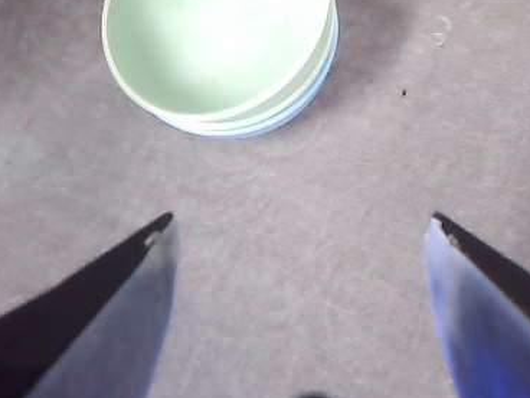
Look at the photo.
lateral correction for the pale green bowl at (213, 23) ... Left.
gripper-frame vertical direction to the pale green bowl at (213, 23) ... Down.
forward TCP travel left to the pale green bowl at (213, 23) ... 324 millimetres.
